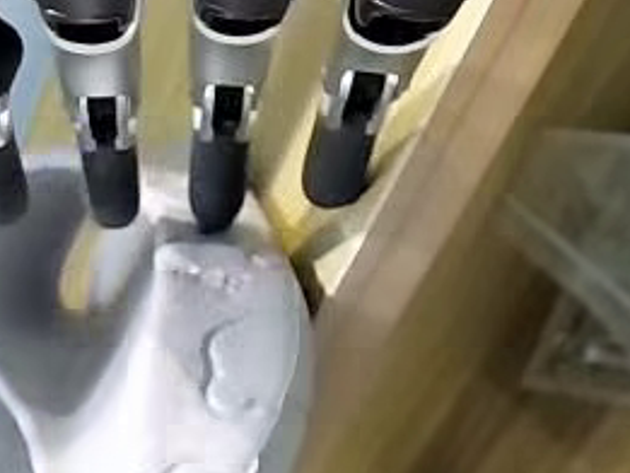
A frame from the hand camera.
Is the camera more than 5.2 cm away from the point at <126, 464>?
yep

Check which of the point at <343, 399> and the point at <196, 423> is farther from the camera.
Looks like the point at <343, 399>.

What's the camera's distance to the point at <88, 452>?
It's 13.1 cm away.

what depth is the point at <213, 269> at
Somewhere near 13.8 cm.

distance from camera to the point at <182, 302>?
It's 13.2 cm away.

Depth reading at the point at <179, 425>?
Roughly 12.3 cm from the viewpoint.

